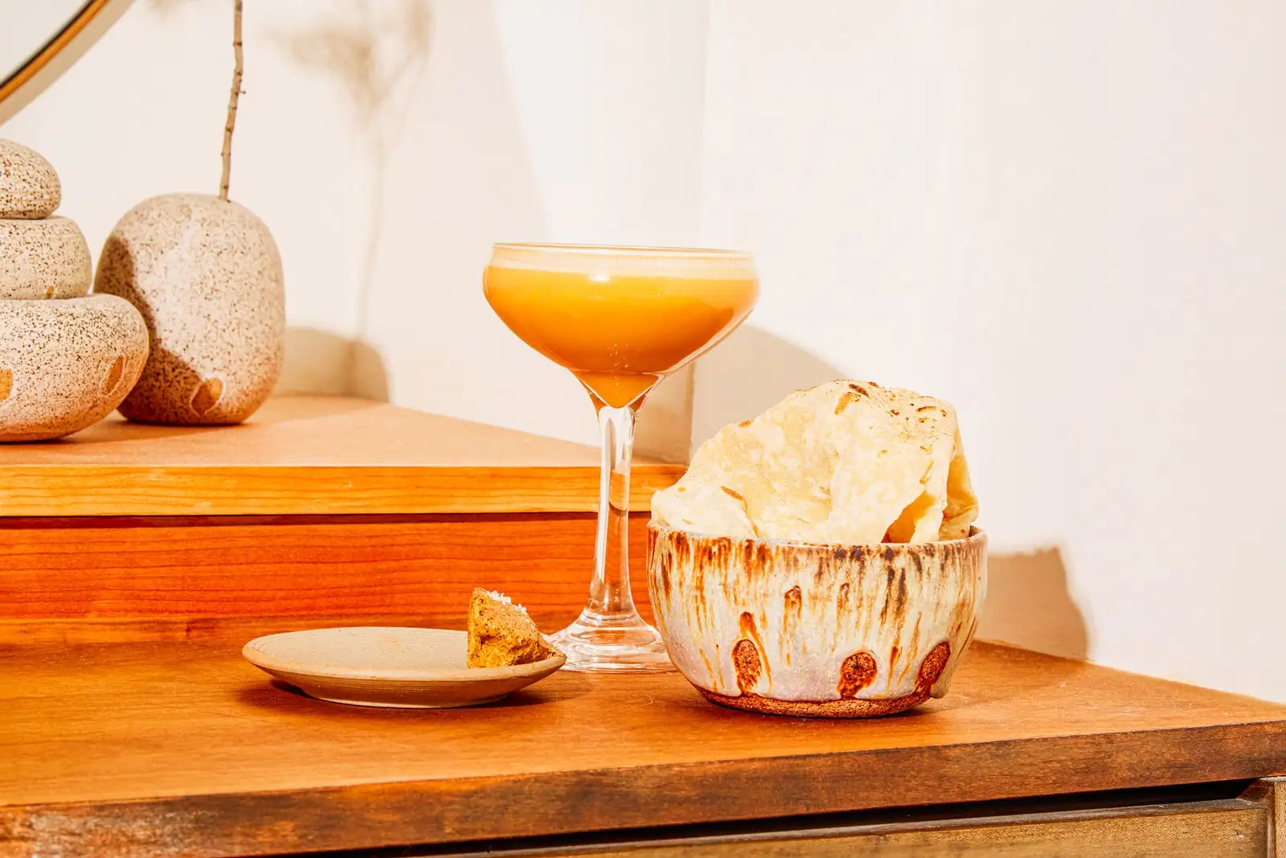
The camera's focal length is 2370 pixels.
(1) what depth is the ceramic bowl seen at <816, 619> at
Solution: Roughly 78.6 cm from the viewpoint.
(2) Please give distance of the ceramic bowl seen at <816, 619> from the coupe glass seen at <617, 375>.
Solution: It's about 16.1 cm.
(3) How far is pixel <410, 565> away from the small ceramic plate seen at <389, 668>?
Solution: Roughly 19.0 cm.
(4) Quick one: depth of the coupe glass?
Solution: The camera is 90.7 cm from the coupe glass.
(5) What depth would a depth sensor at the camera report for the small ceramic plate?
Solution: 79.4 cm, roughly.
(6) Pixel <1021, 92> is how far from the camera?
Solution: Looks like 94.6 cm.
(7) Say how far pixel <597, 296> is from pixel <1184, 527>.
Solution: Roughly 23.3 cm in a straight line.
